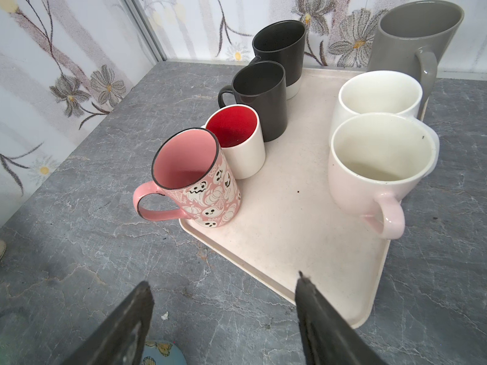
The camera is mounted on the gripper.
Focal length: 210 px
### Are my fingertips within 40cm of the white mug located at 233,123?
Yes.

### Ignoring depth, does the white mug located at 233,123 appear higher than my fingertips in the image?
Yes.

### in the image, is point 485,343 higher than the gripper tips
No.

